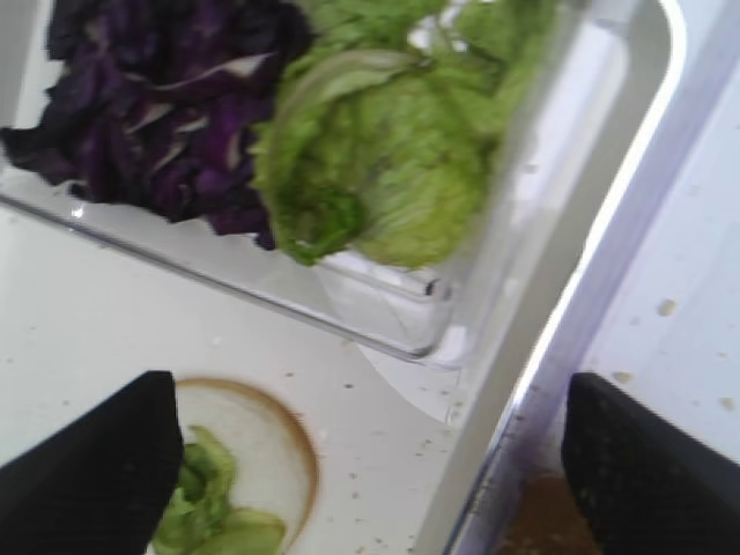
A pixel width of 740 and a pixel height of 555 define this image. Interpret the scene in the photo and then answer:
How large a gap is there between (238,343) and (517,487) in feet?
0.452

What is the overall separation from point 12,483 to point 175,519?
17.8 cm

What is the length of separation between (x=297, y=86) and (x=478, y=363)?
13.2cm

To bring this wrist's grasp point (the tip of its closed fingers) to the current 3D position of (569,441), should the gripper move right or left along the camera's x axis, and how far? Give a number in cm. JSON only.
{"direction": "right", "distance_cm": 4.0}

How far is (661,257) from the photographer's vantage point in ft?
0.719

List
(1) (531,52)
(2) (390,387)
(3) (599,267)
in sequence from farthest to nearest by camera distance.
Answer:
(2) (390,387)
(3) (599,267)
(1) (531,52)

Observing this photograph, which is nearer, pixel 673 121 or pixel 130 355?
pixel 673 121

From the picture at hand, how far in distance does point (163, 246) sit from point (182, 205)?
0.034 meters

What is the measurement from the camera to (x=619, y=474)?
96 millimetres

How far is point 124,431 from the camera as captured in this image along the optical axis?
9.5cm

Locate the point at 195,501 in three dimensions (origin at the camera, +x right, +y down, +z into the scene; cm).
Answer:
(-7.4, 10.0, 23.7)

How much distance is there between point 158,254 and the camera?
0.251m

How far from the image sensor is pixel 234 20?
0.656ft

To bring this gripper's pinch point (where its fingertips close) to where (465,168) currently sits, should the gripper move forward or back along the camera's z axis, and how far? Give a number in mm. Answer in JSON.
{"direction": "forward", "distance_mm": 80}

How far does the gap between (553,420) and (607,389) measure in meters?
0.142

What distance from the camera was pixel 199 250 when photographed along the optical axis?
0.813ft

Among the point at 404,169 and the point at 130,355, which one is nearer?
the point at 404,169

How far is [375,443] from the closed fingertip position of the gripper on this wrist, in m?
0.142

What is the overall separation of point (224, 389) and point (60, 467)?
6.77 inches

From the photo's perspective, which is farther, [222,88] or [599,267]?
[599,267]

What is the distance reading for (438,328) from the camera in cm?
23.8

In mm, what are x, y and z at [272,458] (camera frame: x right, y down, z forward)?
(-44, 86, 247)

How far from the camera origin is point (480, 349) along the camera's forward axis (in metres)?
0.237

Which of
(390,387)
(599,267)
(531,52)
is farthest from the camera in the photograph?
(390,387)

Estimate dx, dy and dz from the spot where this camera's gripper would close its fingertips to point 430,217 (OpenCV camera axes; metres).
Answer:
(0.021, -0.048, 0.087)

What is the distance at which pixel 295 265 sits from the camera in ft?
0.796

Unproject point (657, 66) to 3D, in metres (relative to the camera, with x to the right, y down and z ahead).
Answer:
(0.098, -0.067, 0.197)
